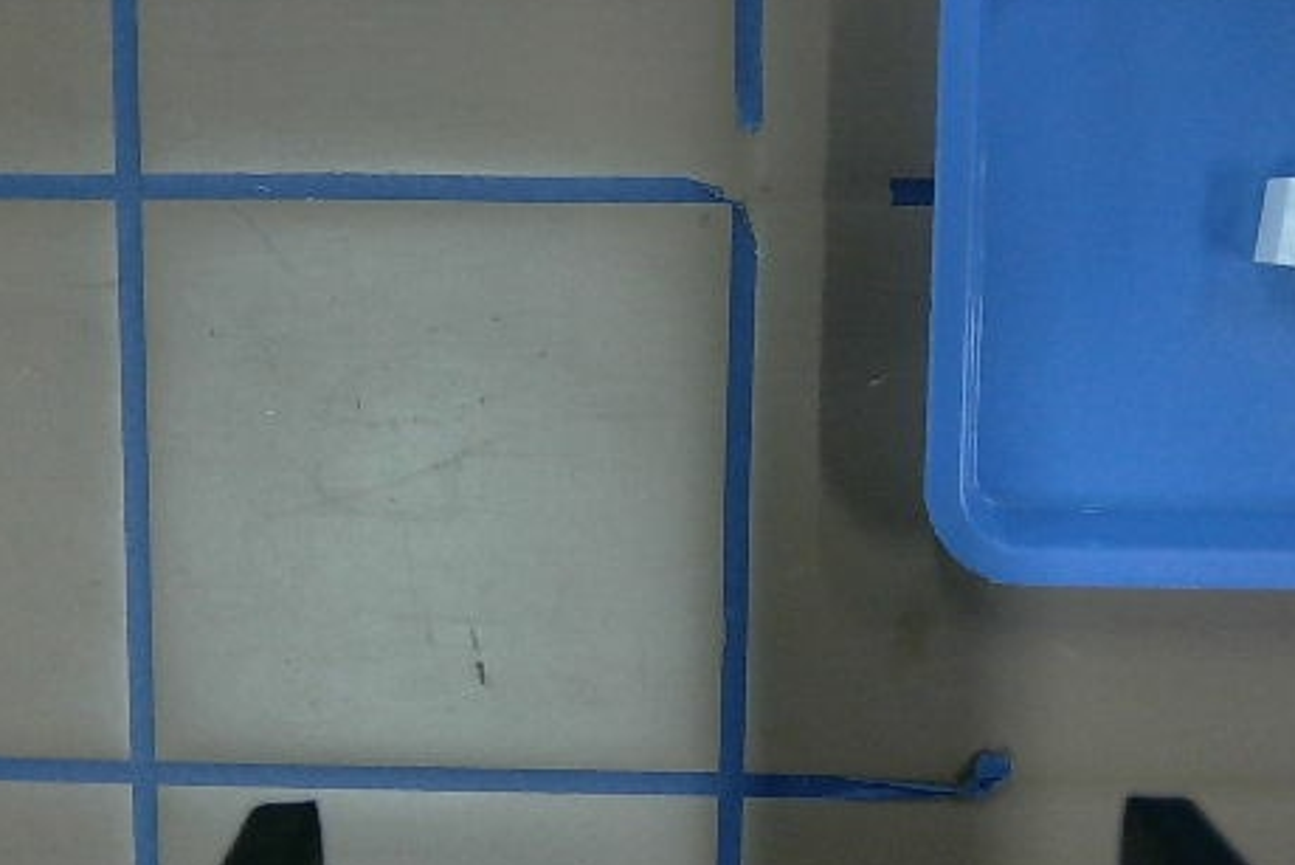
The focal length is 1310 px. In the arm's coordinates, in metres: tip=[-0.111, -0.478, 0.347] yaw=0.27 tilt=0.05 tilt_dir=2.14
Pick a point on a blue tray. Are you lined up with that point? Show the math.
Blue tray: pixel (1186, 29)
Going straight down, the gripper lands at: (679, 433)
Offset right in the picture ≈ 0.194 m
Offset up in the picture ≈ 0.153 m
Picture right, in the arm's axes = (cos(yaw), sin(yaw)) = (cos(0.27), sin(0.27)) = (0.964, 0.267)
Picture up, in the arm's axes = (-sin(yaw), cos(yaw)) = (-0.267, 0.964)
Move = offset right × picture right + offset up × picture up = 0.194 × (0.964, 0.267) + 0.153 × (-0.267, 0.964) = (0.146, 0.199) m
Target = tip + move = (-0.111, -0.478) + (0.146, 0.199) = (0.035, -0.279) m
Length of the move = √(0.146² + 0.199²) = 0.247 m
Lined up (within 0.02 m)? 0.247 ≥ 0.02, so no
